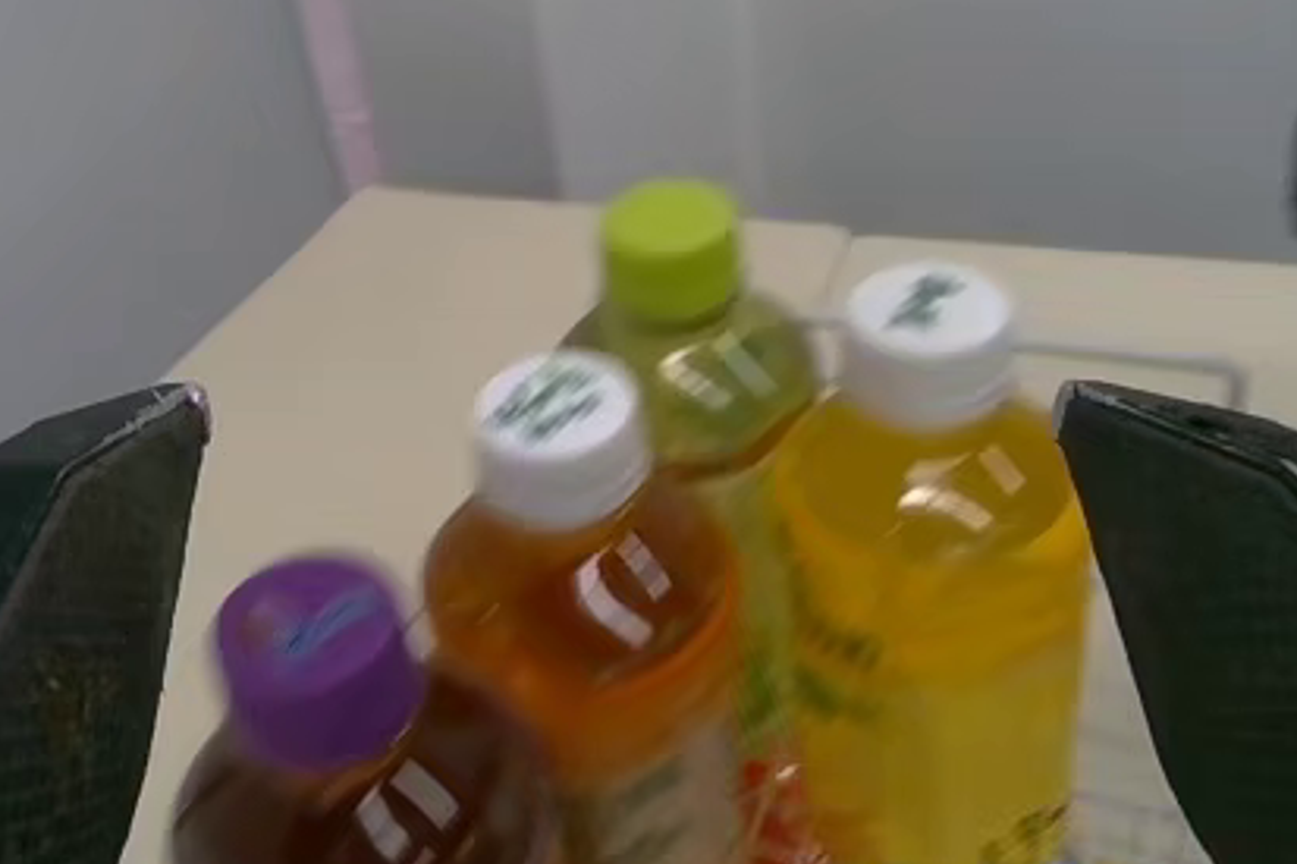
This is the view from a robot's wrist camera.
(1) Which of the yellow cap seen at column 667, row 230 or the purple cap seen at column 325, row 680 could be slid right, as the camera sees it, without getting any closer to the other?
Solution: the yellow cap
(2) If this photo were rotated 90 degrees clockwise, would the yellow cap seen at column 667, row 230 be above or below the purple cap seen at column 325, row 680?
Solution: below
